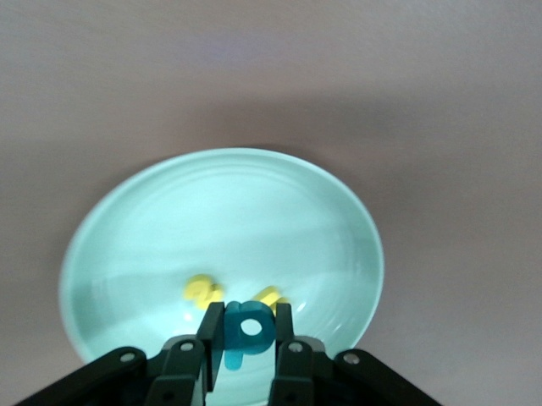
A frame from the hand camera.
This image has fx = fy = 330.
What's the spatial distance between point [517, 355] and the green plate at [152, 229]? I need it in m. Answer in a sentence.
Point [517, 355] and the green plate at [152, 229] sit about 0.370 meters from each other.
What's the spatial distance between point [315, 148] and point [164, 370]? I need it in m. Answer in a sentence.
Point [315, 148] and point [164, 370] sit about 0.149 meters from each other.
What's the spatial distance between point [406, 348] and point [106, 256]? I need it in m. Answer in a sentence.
Point [406, 348] and point [106, 256] sit about 0.261 meters from each other.
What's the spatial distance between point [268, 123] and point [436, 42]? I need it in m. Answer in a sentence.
Point [268, 123] and point [436, 42] sit about 0.113 meters from each other.
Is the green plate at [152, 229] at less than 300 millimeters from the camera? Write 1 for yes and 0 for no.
1
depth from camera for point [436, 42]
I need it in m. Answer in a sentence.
The distance from the camera to point [436, 42] is 0.197 meters.
